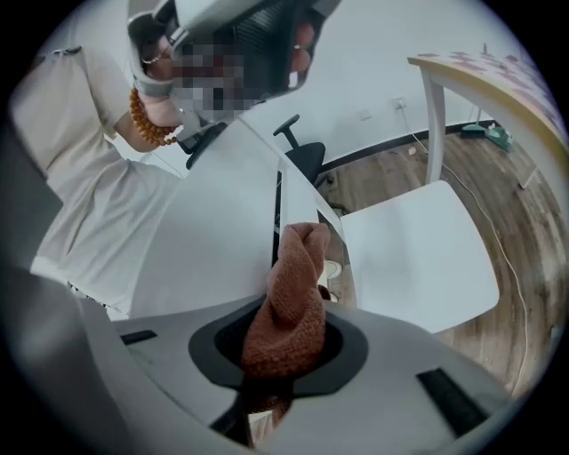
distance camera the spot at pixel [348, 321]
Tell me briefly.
Roughly 5.9 centimeters.

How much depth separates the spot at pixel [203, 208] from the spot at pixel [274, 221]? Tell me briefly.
By about 6.2 centimeters.

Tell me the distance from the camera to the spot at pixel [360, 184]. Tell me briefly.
Approximately 91.3 centimeters.

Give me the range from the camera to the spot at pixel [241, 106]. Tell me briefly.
Maybe 9.5 centimeters.

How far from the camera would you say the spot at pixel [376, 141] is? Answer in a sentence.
Its depth is about 82.5 centimeters.

